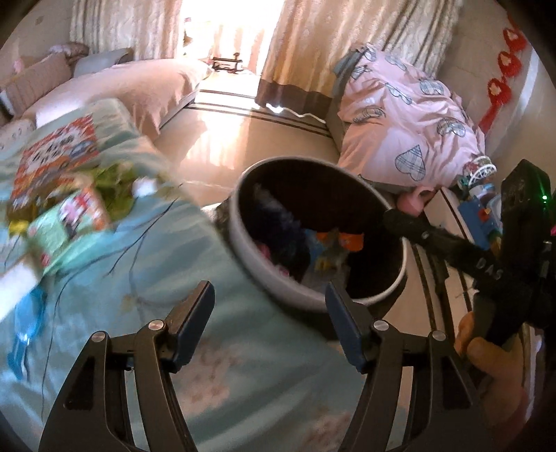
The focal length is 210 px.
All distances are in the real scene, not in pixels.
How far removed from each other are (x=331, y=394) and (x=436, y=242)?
0.141 meters

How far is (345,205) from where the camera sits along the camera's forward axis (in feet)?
0.964

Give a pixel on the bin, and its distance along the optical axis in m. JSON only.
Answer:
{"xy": [278, 277], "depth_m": 0.153}

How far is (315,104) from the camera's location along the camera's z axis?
5.332 feet

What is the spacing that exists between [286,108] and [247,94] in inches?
19.47

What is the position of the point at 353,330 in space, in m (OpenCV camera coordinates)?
(0.034, 0.040, 0.073)

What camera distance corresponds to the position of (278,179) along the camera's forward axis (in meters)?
0.271

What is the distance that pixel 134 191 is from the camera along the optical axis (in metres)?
0.196

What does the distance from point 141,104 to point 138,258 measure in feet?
3.112

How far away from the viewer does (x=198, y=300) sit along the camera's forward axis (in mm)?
91

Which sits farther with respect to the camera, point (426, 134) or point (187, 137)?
point (187, 137)

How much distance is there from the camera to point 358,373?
142 millimetres

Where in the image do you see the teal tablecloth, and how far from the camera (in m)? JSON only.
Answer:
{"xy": [146, 264], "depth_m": 0.165}

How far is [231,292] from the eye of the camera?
0.538 ft

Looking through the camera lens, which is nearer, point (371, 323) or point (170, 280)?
point (371, 323)

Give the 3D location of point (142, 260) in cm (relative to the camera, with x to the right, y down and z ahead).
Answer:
(-11.0, 2.8, 16.5)

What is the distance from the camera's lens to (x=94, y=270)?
147 mm

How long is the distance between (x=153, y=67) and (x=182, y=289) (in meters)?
1.482

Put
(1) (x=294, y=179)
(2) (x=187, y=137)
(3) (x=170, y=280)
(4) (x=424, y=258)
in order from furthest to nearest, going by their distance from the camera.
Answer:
(2) (x=187, y=137) → (4) (x=424, y=258) → (1) (x=294, y=179) → (3) (x=170, y=280)

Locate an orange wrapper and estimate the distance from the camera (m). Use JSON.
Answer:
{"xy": [350, 240], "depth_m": 0.260}
